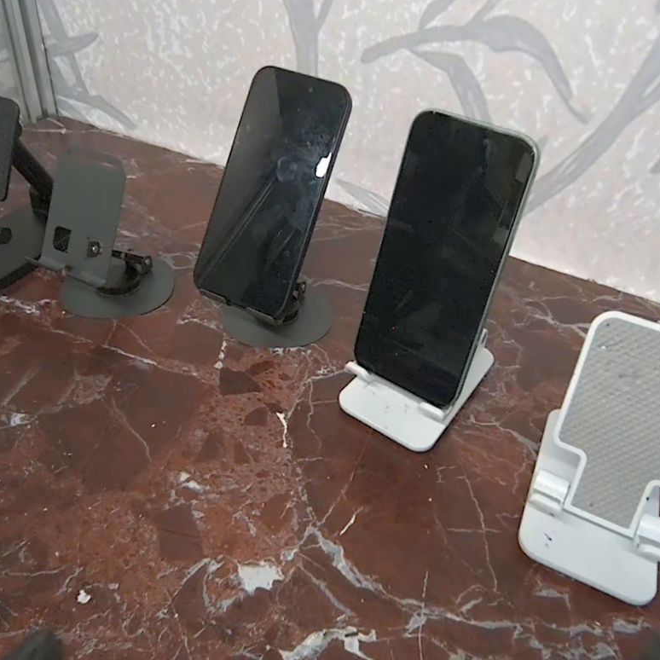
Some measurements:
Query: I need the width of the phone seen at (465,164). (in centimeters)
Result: roughly 6.8 cm
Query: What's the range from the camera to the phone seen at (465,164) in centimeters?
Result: roughly 30.1 cm
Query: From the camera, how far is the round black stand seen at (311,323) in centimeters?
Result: roughly 43.2 cm
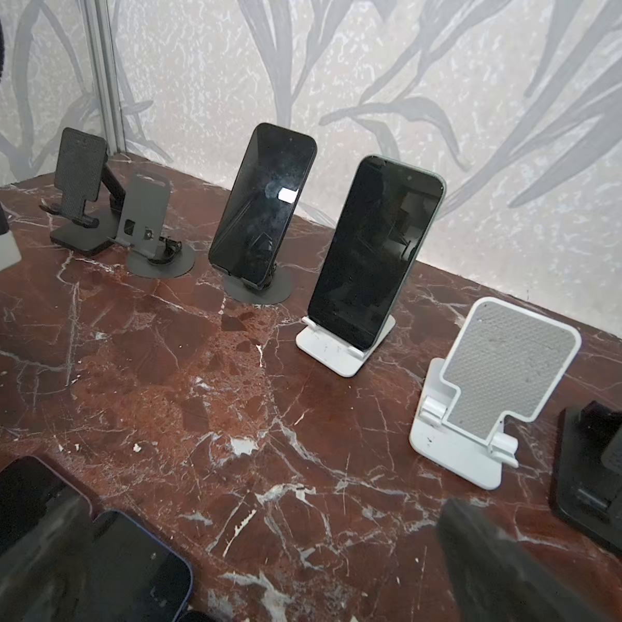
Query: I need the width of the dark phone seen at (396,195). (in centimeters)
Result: roughly 6.9 cm
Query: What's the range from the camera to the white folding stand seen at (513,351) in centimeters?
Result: roughly 24.4 cm
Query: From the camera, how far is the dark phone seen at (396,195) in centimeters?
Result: roughly 27.5 cm
